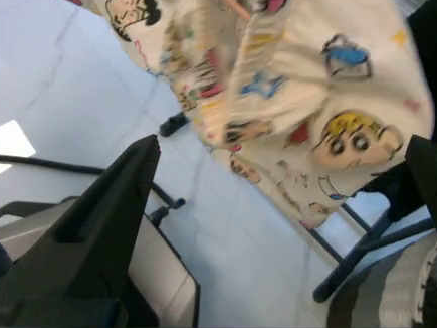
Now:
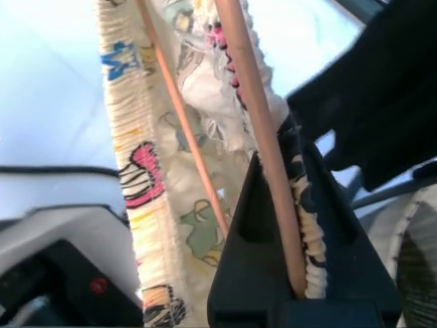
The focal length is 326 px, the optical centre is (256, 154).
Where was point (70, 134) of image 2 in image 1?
[112, 140]
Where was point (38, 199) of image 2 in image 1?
[71, 196]
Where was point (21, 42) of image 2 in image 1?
[85, 56]
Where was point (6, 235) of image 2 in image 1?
[40, 217]
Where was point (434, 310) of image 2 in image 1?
out of view
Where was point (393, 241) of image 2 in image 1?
[421, 270]
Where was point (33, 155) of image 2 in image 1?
[75, 154]
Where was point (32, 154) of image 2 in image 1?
[74, 153]
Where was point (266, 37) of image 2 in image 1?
hidden
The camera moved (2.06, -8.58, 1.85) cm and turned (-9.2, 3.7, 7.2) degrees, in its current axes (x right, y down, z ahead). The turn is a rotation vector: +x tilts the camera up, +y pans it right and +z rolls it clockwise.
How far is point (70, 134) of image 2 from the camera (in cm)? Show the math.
In image 1: (112, 140)
Lens distortion: small
With the camera's turn undone = (112, 140) rotated by (9.2, -3.7, -7.2) degrees = (80, 106)
Parallax in y = 106 - 134 = -28 px
Pixels from centre = 106 - 154 = -48 px
Depth = (focal length * move down - pixels from centre * move ahead) / parallax = (326 * (-8.58) - (-48) * 1.85) / (-28) = (-2797.08 - (-88.8)) / (-28) = -2708.28 / (-28) = 96.7 cm
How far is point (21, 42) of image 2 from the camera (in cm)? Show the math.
In image 1: (85, 56)
Lens distortion: too large to triangulate
Estimated depth: about 104.8 cm
